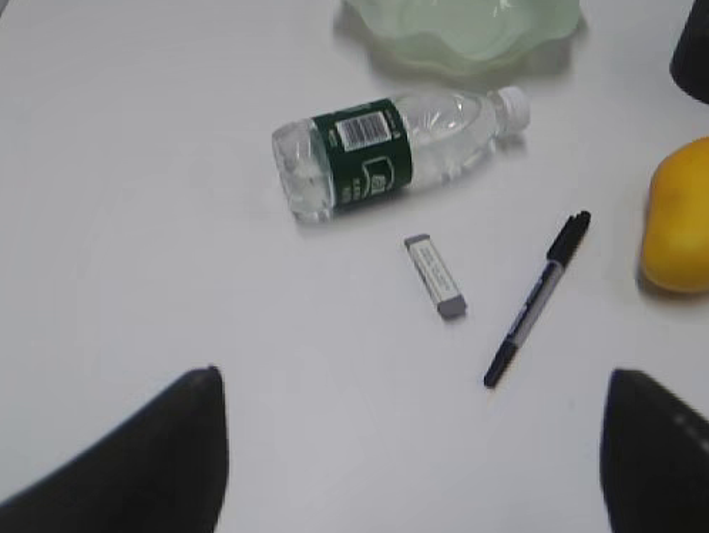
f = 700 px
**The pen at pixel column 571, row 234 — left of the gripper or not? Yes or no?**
no

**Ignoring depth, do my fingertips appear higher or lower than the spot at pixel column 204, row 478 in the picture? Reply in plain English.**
The fingertips are higher in the picture.

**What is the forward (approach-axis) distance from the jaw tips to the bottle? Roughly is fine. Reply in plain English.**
Around 34 cm forward.

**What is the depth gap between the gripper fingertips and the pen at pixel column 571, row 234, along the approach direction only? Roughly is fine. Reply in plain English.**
About 31 cm along the axis.

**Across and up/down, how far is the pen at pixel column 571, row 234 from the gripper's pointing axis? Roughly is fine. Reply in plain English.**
Go 11 cm right and 9 cm down.

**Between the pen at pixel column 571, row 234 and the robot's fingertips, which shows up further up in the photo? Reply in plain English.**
The pen at pixel column 571, row 234 is further up in the photo.

